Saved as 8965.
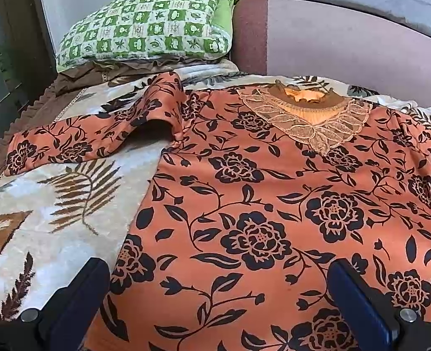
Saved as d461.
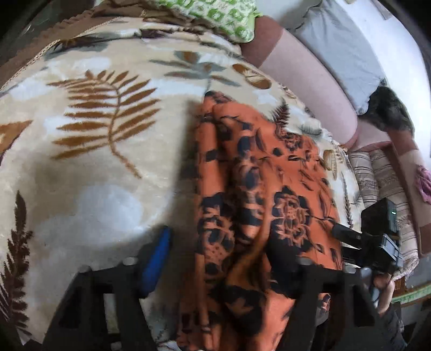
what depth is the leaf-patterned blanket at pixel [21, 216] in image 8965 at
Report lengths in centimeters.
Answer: Somewhere near 30.4 centimeters.
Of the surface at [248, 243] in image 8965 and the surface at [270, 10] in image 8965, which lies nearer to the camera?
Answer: The surface at [248, 243] in image 8965.
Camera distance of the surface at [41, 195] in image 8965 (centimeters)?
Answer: 33.5 centimeters or so.
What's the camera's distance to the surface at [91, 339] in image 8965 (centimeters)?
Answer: Close to 19.4 centimeters.
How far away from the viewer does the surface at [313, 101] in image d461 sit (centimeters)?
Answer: Its depth is about 53.0 centimeters.
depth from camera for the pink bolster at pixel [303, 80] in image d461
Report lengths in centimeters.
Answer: Close to 47.4 centimeters.
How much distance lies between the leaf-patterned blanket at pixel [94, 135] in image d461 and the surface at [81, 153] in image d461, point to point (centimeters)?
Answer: Roughly 2.1 centimeters in a straight line.
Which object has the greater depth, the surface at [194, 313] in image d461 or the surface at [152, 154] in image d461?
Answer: The surface at [152, 154] in image d461 lies farther out.
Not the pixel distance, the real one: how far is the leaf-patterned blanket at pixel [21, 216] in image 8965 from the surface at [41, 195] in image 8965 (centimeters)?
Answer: The distance is about 4.8 centimeters.
